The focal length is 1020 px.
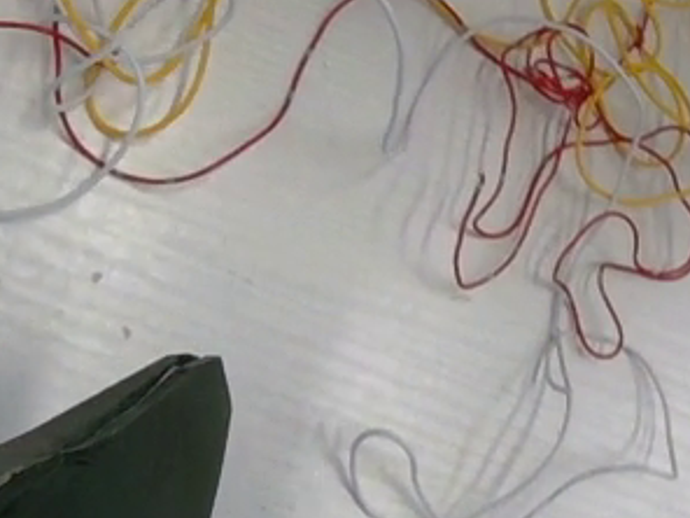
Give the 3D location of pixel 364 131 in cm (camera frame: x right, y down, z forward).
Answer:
(0.7, -3.9, 31.4)

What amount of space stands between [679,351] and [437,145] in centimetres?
11.8

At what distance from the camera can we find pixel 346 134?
311mm

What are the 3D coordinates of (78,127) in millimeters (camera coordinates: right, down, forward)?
(-69, -35, 283)

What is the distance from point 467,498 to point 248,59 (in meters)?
0.15

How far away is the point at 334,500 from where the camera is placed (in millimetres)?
300

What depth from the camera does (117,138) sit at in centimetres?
28.6

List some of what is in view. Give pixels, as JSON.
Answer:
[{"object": "cables", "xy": [541, 71]}]

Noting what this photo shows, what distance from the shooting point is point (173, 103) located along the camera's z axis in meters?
0.29

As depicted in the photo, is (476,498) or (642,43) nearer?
(476,498)

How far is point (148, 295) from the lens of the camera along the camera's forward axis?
0.938 feet

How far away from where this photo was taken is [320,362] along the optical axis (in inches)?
11.89

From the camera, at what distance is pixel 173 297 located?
288 mm

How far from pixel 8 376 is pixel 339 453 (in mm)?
92

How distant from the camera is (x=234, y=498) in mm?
289

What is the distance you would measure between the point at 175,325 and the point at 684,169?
0.19 m
